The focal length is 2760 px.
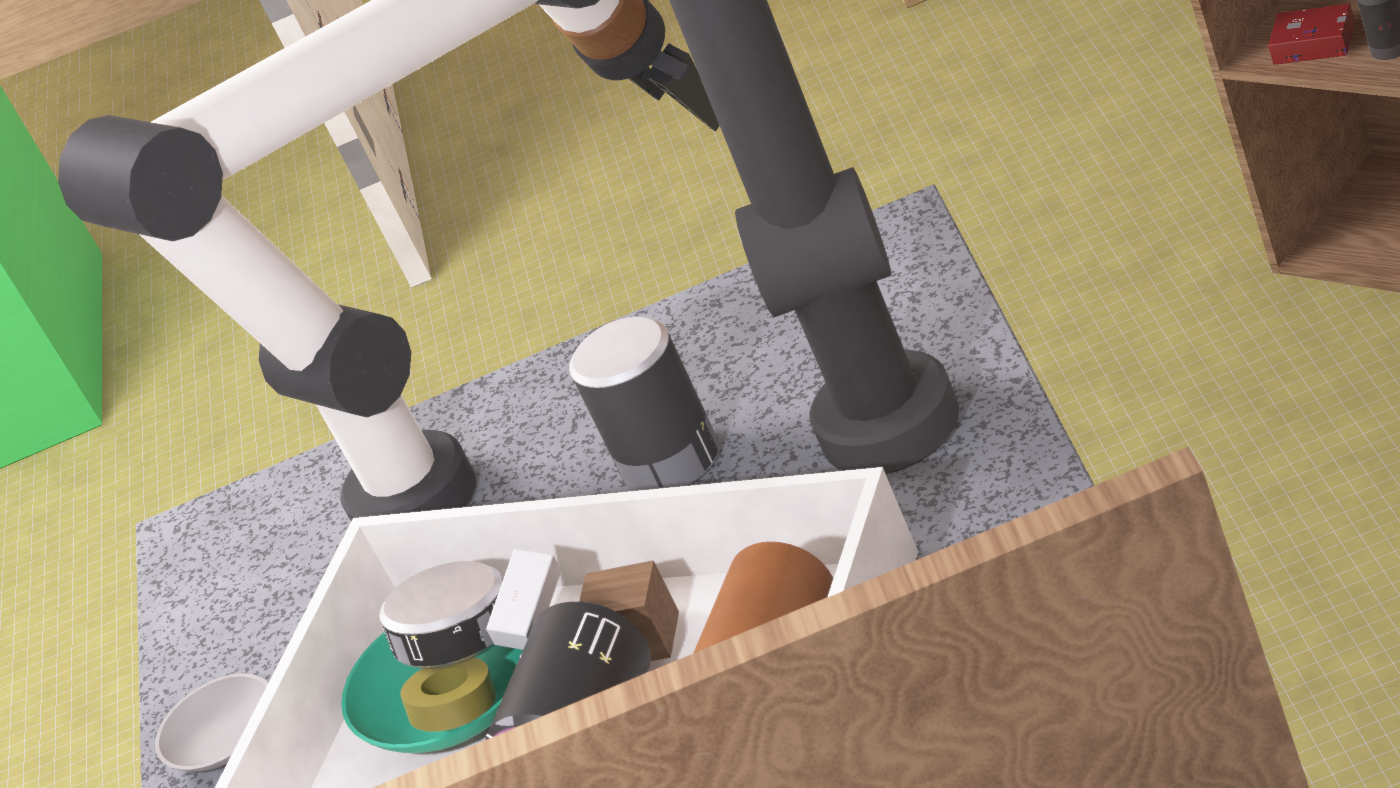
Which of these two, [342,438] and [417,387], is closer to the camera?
[342,438]

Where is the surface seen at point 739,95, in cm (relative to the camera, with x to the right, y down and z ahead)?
(2.5, -18.9, 175.0)

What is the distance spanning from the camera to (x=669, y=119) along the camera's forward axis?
166.81 inches

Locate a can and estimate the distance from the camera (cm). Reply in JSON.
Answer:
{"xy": [644, 404], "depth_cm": 190.3}

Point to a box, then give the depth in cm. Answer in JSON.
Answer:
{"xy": [522, 597], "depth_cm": 179.6}

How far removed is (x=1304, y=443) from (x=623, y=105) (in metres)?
1.519

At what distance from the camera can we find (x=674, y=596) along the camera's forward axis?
185.7 cm

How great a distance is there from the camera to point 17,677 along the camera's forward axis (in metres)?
3.705

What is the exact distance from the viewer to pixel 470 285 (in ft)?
13.348

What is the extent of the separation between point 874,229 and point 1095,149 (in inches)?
78.80

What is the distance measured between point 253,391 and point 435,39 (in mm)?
2218

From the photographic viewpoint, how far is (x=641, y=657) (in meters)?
1.758

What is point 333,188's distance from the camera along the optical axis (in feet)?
14.620

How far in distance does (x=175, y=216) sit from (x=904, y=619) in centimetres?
73.1

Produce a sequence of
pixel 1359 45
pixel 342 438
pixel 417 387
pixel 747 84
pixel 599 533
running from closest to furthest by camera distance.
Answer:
pixel 747 84 < pixel 599 533 < pixel 342 438 < pixel 1359 45 < pixel 417 387

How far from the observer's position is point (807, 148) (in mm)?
1774

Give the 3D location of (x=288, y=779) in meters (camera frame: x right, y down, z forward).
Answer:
(-0.271, 0.254, 1.816)

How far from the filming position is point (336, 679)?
6.166ft

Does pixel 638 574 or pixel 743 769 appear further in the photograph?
pixel 638 574
